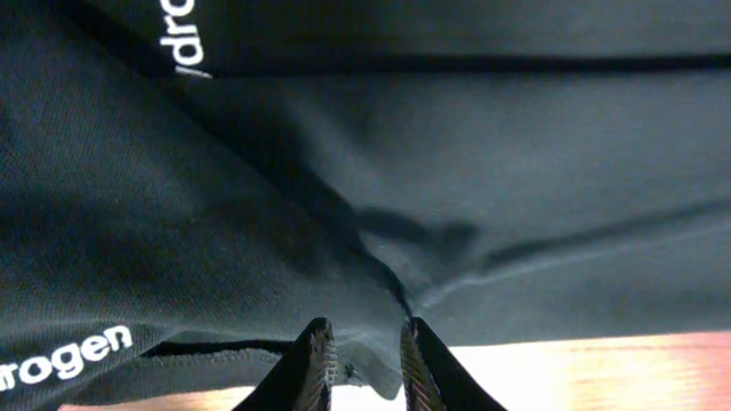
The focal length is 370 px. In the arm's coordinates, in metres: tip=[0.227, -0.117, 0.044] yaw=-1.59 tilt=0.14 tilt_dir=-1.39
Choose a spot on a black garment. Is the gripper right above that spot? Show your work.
Black garment: pixel (224, 201)
Going straight down, the gripper lands at: (349, 246)
Offset right in the picture ~ -0.038 m
Offset up in the picture ~ 0.024 m
Picture right, in the arm's axes = (cos(yaw), sin(yaw)) = (cos(-1.59), sin(-1.59)) = (-0.019, -1.000)
Picture up, in the arm's axes = (-sin(yaw), cos(yaw)) = (1.000, -0.019)
Move = offset right * picture right + offset up * picture up = -0.038 * (-0.019, -1.000) + 0.024 * (1.000, -0.019) = (0.025, 0.038) m
Target = tip + move = (0.227, -0.117) + (0.025, 0.038) = (0.252, -0.079) m
Distance to move = sqrt(0.025**2 + 0.038**2) = 0.045 m
Lined up (within 0.02 m)? 0.045 >= 0.02, so no
